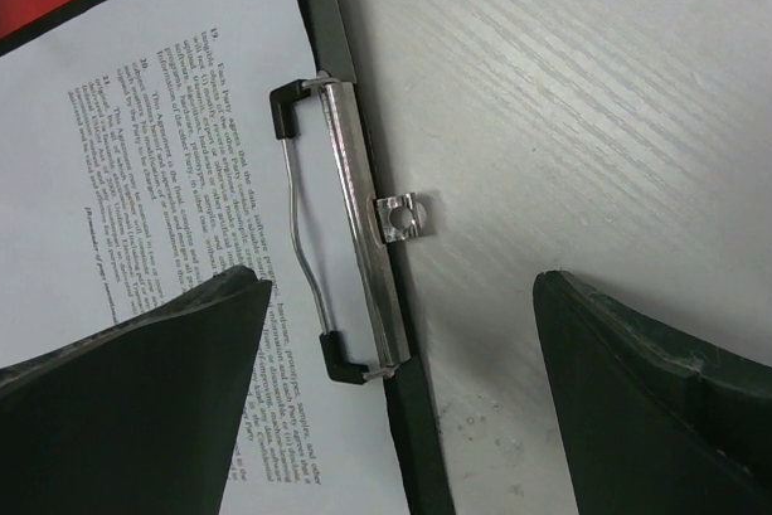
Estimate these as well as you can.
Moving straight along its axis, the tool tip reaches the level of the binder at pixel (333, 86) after 0.054 metres.
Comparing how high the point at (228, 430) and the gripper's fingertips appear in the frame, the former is lower.
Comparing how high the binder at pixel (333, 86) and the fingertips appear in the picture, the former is higher.
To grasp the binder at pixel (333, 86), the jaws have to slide left.
